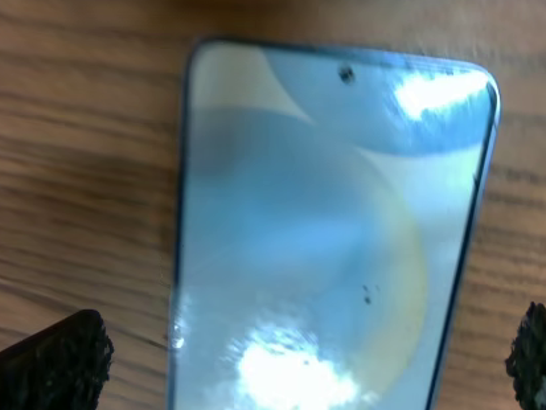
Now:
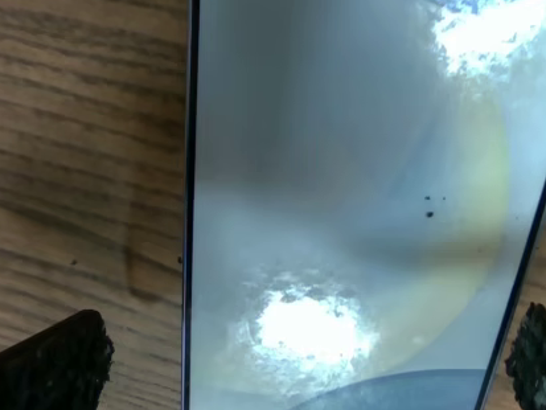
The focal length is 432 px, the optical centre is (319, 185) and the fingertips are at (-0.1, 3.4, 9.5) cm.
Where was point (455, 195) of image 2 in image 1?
[387, 286]
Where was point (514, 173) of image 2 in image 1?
[431, 270]
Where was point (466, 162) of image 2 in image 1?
[393, 260]
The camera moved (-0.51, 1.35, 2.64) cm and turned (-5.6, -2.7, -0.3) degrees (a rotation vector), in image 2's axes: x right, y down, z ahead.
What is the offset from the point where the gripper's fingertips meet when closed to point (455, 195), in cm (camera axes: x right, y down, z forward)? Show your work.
In image 1: (387, 286)
Lens distortion: small
Without the rotation = (387, 286) rotated by (5.6, 2.7, 0.3) degrees = (406, 243)
Shift in x = 406 - 455 = -49 px
Pixels from centre = 406 - 319 = 87 px
Depth = (focal length * move right - pixels from centre * move ahead) / shift = (432 * (-0.51) - 87 * 2.64) / (-49) = (-220.32 - 229.68) / (-49) = -450 / (-49) = 9.2 cm
Right of the camera = (x - centre x) * depth / focal length = (455 - 319) * 9.2 / 432 = 2.9 cm
Down from the camera = (y - centre y) * depth / focal length = (195 - 185) * 9.2 / 432 = 0.2 cm
From the fingertips = (right, down, depth) - fingertips = (2.9, 0.2, 9.2) - (-0.1, 3.4, 9.5) = (3.0, -3.2, -0.3) cm
Between the fingers? no
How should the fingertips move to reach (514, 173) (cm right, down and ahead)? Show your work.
In image 1: (431, 270)
Lens distortion: small
Without the rotation = (431, 270) rotated by (5.6, 2.7, 0.3) degrees = (451, 228)
Shift in x = 451 - 514 = -63 px
Pixels from centre = 451 - 319 = 132 px
Depth = (focal length * move right - pixels from centre * move ahead) / shift = (432 * (-0.51) - 132 * 2.64) / (-63) = (-220.32 - 348.48) / (-63) = -568.8 / (-63) = 9.0 cm
Right of the camera = (x - centre x) * depth / focal length = (514 - 319) * 9.0 / 432 = 4.1 cm
Down from the camera = (y - centre y) * depth / focal length = (173 - 185) * 9.0 / 432 = -0.2 cm
From the fingertips = (right, down, depth) - fingertips = (4.1, -0.2, 9.0) - (-0.1, 3.4, 9.5) = (4.2, -3.6, -0.5) cm
Between the fingers? no
